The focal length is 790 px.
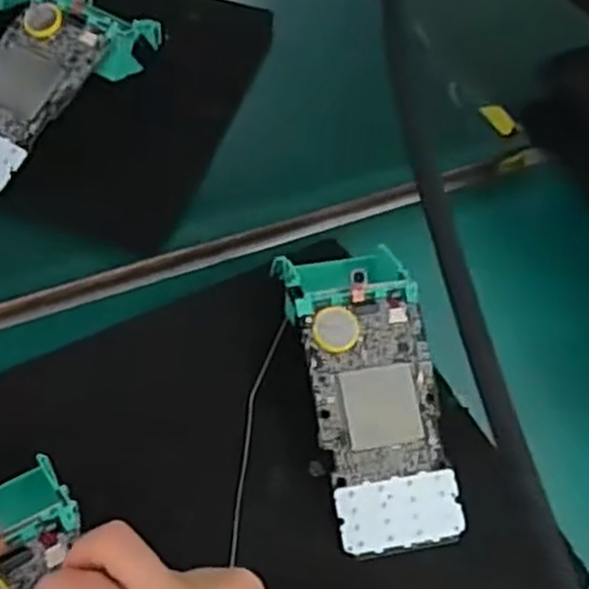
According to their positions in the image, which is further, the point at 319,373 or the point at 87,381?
the point at 87,381

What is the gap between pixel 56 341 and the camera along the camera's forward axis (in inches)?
18.58

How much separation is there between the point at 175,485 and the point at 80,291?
15.8 cm

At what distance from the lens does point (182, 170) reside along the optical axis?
61.1 cm

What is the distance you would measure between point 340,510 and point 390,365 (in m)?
0.08

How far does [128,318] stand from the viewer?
0.49 meters

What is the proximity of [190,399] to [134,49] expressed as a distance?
238 mm

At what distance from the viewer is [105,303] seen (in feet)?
1.56

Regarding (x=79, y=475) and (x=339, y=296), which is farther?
(x=79, y=475)

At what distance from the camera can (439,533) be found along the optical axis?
15.91 inches

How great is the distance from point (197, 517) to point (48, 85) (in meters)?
0.30

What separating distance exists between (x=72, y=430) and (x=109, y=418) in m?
0.02

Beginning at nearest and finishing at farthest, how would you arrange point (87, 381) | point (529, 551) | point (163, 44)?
1. point (529, 551)
2. point (87, 381)
3. point (163, 44)

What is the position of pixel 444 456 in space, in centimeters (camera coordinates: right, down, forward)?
(7.9, 8.6, 41.8)

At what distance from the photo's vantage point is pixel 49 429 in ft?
1.60

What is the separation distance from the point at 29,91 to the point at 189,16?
0.513ft

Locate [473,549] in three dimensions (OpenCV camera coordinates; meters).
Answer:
(0.092, 0.131, 0.405)

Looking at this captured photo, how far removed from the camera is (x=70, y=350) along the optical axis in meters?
0.48

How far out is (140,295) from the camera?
19.17 inches

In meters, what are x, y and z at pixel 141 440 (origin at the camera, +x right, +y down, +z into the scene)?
(-0.104, 0.099, 0.520)

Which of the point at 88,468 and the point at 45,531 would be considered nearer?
the point at 45,531

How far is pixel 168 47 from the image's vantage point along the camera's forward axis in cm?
59.4

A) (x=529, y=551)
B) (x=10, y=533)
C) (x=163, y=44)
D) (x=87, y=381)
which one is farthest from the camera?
(x=163, y=44)
